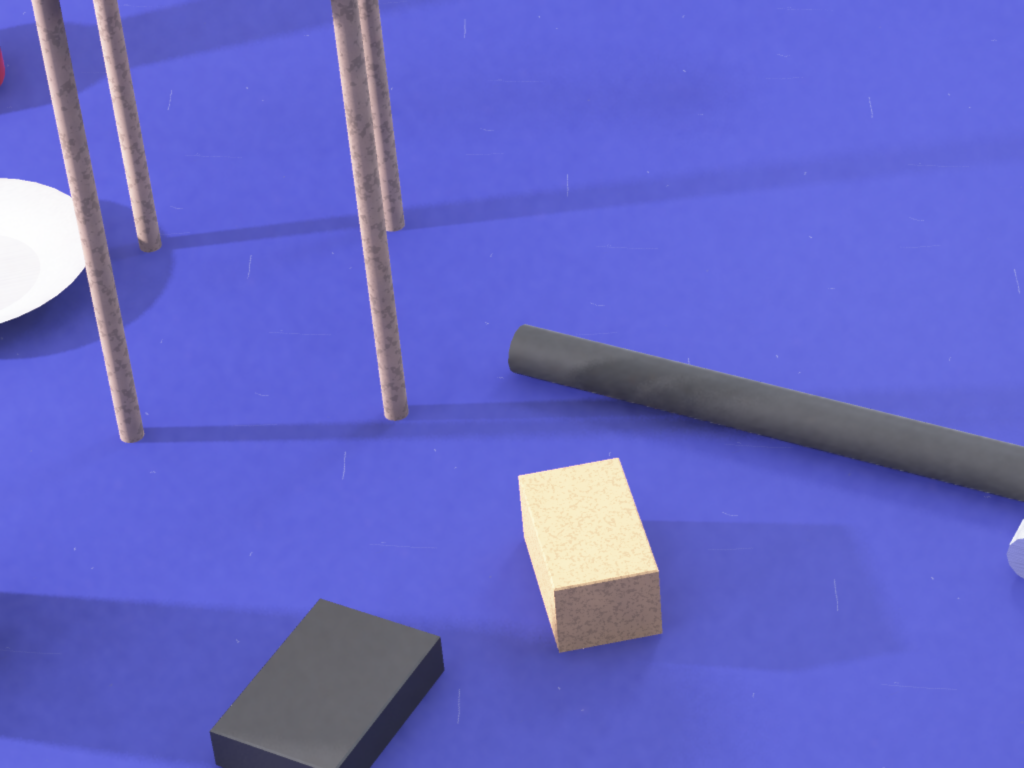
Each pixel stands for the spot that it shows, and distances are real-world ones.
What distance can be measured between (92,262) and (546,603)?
269mm

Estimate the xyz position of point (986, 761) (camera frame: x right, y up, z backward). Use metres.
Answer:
(0.199, -0.159, -1.237)

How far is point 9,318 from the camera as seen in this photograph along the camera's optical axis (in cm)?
150.6

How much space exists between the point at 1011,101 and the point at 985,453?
336mm

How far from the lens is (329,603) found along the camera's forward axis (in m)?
1.313

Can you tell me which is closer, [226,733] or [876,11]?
[226,733]

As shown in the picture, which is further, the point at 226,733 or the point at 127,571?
the point at 127,571

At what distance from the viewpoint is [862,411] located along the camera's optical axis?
4.546 ft

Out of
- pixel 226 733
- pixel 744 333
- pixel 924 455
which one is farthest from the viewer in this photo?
pixel 744 333

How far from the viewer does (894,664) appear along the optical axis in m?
1.287

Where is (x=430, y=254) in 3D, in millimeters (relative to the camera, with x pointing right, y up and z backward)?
(-43, 68, -1555)

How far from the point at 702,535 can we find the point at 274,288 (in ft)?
0.992

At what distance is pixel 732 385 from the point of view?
1408mm

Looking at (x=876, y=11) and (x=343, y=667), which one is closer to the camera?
(x=343, y=667)

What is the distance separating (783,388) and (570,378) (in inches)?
4.22

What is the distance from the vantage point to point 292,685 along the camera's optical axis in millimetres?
1273

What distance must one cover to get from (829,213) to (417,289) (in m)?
0.222

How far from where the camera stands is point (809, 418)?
139.0 cm

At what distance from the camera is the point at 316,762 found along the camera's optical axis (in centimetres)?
123.5

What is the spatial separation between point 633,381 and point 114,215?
1.122ft

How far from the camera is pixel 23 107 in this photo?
1700 millimetres

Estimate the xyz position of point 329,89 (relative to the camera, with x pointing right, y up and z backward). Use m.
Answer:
(-0.105, 0.169, -1.691)

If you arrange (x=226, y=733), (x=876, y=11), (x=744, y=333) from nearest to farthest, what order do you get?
(x=226, y=733) → (x=744, y=333) → (x=876, y=11)
